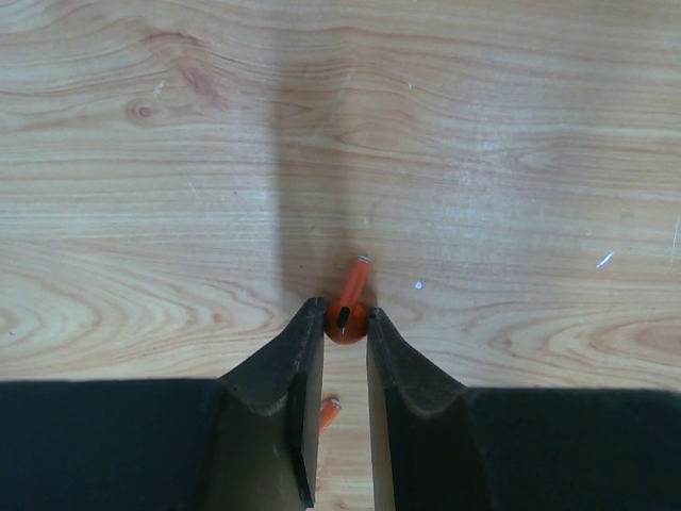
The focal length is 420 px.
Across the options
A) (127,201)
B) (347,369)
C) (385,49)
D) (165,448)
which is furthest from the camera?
(347,369)

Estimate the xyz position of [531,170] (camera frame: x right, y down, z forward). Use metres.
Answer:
(0.056, -0.027, 0.126)

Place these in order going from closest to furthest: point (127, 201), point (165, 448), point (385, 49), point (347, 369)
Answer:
point (165, 448)
point (385, 49)
point (127, 201)
point (347, 369)

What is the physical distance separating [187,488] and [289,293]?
119 millimetres

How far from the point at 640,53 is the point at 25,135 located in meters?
0.17

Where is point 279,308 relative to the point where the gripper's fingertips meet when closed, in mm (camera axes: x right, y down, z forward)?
(-24, -1, 2)

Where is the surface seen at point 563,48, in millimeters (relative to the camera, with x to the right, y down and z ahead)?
(57, -56, 109)

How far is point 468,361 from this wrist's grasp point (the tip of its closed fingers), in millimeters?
56

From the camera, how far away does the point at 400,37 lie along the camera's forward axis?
0.354 ft

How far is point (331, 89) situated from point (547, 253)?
8.9cm

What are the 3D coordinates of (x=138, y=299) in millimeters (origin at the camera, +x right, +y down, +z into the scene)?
(-75, 15, 149)

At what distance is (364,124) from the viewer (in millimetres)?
119

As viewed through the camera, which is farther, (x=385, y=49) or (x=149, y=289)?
(x=149, y=289)

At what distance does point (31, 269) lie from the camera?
14.3 centimetres

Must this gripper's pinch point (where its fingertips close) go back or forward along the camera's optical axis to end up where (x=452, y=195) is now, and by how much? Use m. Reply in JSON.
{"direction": "back", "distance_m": 0.019}

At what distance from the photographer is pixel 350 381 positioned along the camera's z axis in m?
0.17

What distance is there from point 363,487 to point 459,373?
8.7 cm

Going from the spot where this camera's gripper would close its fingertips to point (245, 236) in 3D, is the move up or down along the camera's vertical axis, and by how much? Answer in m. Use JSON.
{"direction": "up", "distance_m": 0.026}

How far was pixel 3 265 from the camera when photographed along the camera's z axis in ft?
0.47

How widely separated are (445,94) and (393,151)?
21mm

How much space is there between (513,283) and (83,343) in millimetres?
163

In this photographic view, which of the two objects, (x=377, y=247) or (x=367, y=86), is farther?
(x=377, y=247)

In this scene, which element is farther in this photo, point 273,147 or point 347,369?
point 347,369

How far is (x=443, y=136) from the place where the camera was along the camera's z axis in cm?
12.1

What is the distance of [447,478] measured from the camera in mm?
36

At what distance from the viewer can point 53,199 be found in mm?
130

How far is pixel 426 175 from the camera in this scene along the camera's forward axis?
4.99 inches
